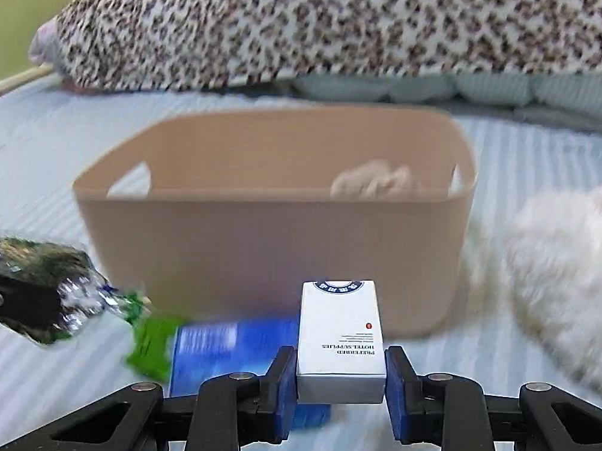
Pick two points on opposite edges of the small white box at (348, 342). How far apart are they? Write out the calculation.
True size ≈ 2.4 cm
Edge pixels: (297, 343), (382, 342)
Size in the image = sqrt((382 - 297)^2 + (343 - 342)^2) = 85 px
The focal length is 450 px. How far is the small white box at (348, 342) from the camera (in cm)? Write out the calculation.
Depth = focal length * true size / size in the image = 450 * 2.4 / 85 = 12.7 cm
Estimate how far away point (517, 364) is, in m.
0.293
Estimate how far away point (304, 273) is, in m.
0.283
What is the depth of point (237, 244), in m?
0.274
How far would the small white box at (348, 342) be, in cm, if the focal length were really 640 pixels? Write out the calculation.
Depth = focal length * true size / size in the image = 640 * 2.4 / 85 = 18.1 cm
